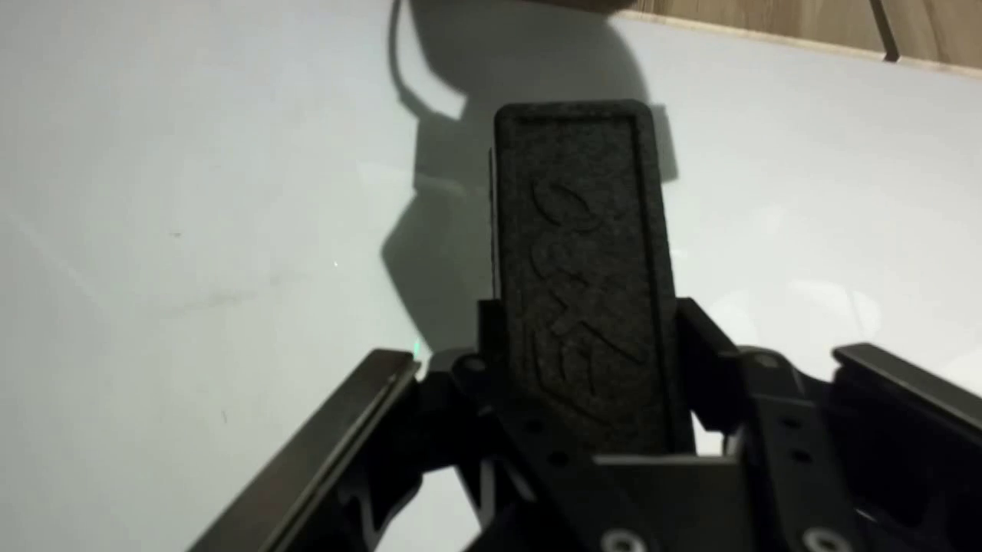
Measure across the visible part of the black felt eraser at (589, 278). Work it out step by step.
True size ~ 4.7 cm
Opposite edges: (497, 290), (670, 269)
Size in the image = sqrt((670 - 497)**2 + (290 - 269)**2) = 174 px
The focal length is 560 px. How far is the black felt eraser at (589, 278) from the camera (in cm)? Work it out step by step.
Depth = focal length * true size / size in the image = 560 * 4.7 / 174 = 15.1 cm
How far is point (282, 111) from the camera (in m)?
0.368
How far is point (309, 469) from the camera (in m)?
0.090
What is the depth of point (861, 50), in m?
0.436
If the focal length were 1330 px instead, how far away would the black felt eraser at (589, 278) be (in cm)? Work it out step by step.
Depth = focal length * true size / size in the image = 1330 * 4.7 / 174 = 35.9 cm
